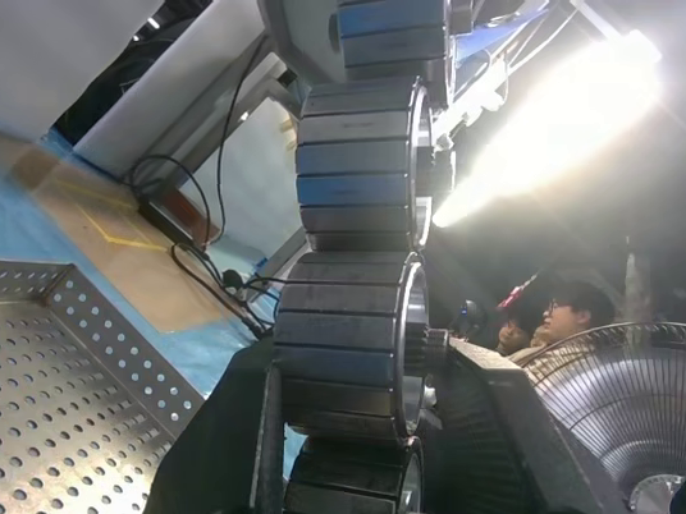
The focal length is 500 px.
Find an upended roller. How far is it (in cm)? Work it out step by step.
Pixel: (352, 312)
Opposite edges: (353, 253), (353, 437)
Size in pixels = 437 - 253 = 184 px
Real size ~ 3.5 cm
Distance = focal length * real size / size in pixels = 500 * 3.5 / 184 = 9.5 cm
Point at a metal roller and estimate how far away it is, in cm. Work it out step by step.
Pixel: (364, 134)
Opposite edges: (365, 82), (365, 249)
Size in pixels = 249 - 82 = 167 px
Real size ~ 3.4 cm
Distance = focal length * real size / size in pixels = 500 * 3.4 / 167 = 10.2 cm
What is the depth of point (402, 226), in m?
0.096
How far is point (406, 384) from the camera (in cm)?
9.6
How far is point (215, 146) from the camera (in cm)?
104.7
